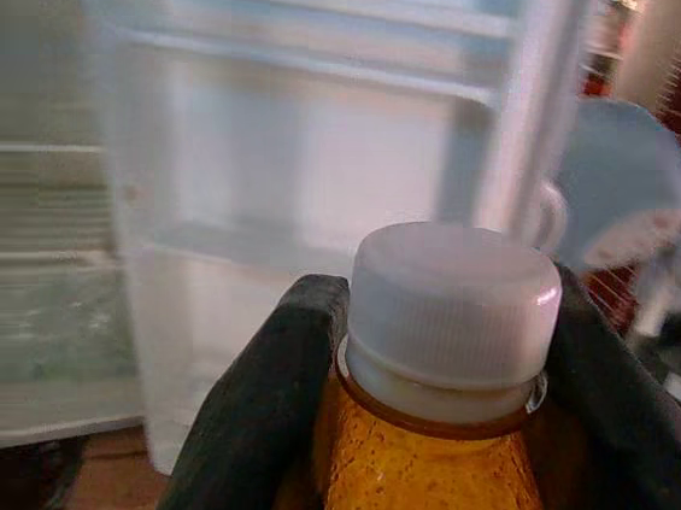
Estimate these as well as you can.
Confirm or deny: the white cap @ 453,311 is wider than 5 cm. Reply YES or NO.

NO

